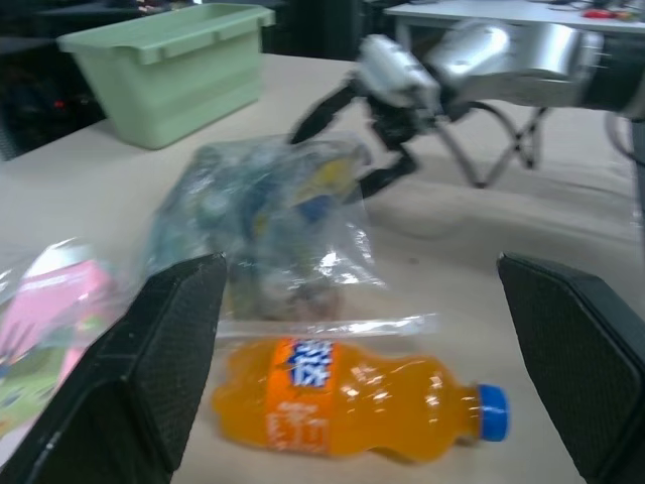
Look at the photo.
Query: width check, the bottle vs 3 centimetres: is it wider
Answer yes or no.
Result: Yes.
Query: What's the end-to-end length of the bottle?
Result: 14.6 centimetres.
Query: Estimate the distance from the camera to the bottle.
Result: 19.5 centimetres.
